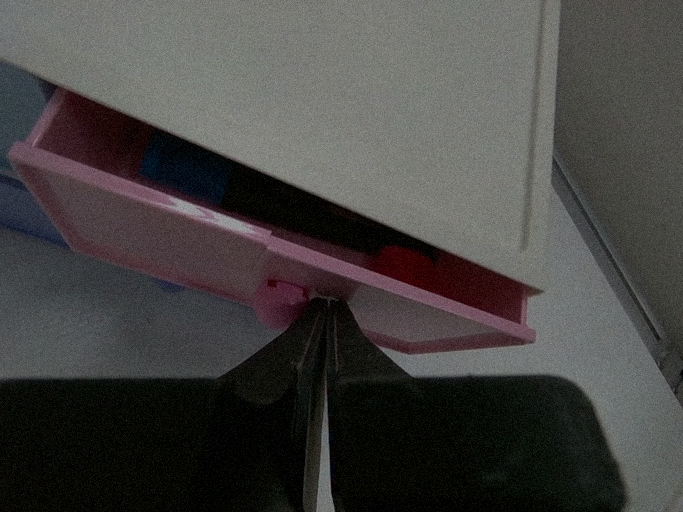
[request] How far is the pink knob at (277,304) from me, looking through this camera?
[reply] 134 mm
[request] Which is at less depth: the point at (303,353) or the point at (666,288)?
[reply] The point at (303,353)
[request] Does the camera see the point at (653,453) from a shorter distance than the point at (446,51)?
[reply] Nope
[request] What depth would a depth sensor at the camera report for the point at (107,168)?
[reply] 132 mm
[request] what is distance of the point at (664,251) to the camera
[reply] 415 mm
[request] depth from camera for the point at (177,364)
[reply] 232 mm
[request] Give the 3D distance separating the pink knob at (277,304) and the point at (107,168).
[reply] 70 mm
